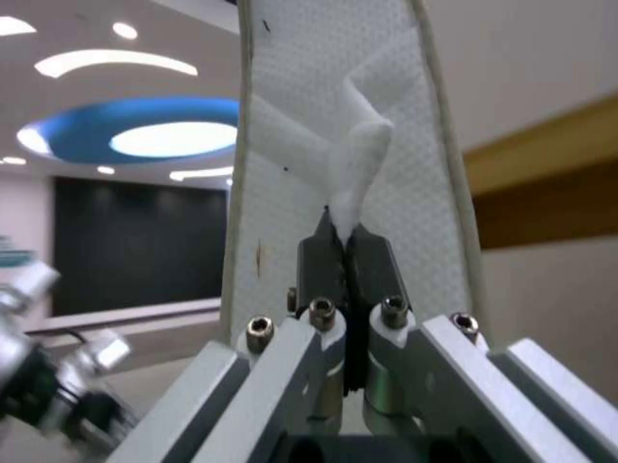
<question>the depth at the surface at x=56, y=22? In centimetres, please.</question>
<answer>354.8</answer>
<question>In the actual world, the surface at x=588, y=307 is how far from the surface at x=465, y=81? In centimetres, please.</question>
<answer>91.0</answer>
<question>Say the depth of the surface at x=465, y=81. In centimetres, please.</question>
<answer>154.6</answer>
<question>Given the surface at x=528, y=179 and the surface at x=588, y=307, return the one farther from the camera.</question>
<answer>surface at x=588, y=307</answer>
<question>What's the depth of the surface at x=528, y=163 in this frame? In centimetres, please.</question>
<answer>77.5</answer>
